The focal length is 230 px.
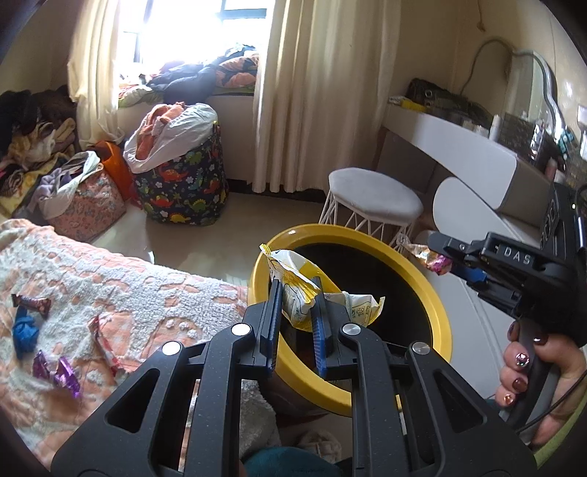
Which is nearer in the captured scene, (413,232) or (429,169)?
(413,232)

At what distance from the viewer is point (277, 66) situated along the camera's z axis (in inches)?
34.20

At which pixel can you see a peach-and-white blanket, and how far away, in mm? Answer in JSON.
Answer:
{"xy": [127, 286], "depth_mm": 241}

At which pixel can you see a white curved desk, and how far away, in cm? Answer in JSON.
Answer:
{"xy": [459, 135], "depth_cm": 48.3}

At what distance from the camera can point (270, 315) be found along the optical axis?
8.7cm

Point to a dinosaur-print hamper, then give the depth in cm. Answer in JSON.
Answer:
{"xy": [183, 183], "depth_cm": 94.8}

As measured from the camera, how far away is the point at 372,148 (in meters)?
1.16

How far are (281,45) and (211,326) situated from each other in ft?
3.79

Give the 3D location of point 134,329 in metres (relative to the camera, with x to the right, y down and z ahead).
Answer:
(-0.187, 0.112, 0.200)

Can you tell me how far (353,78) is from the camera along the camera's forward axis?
882mm

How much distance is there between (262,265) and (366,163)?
1164 millimetres

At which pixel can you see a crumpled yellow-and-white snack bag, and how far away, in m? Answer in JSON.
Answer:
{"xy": [293, 283], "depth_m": 0.112}

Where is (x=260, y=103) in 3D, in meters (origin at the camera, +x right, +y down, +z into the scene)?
(-0.163, -0.643, 0.975)

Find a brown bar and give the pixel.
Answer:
[31, 304]

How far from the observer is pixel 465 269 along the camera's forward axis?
0.558ft

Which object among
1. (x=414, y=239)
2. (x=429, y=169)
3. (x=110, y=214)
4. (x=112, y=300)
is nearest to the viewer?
(x=112, y=300)

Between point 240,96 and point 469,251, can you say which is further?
point 240,96

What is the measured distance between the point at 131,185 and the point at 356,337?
1.69 metres

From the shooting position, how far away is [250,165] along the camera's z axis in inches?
51.25

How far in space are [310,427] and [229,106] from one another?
1.50 m

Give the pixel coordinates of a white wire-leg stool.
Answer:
[374, 201]

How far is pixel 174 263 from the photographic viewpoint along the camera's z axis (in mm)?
945

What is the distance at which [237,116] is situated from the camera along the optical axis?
1.14 meters
